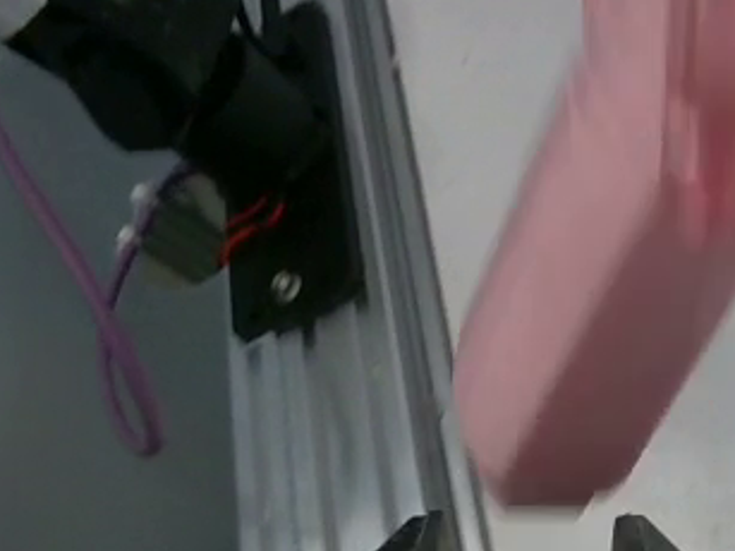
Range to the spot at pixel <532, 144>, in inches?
16.4
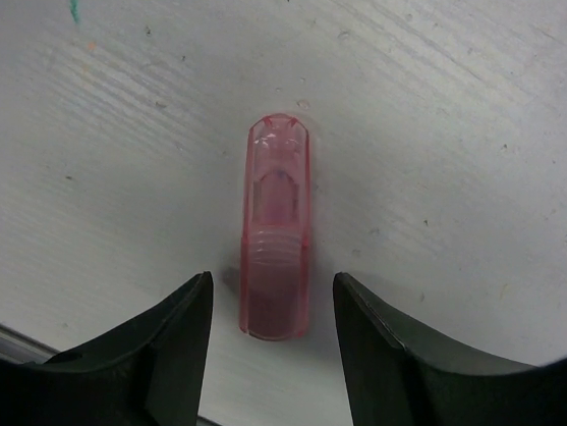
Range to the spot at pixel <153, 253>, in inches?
6.3
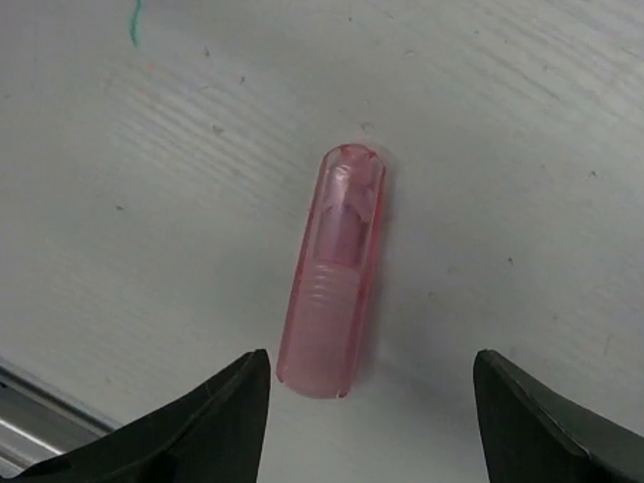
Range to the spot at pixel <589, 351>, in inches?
7.0
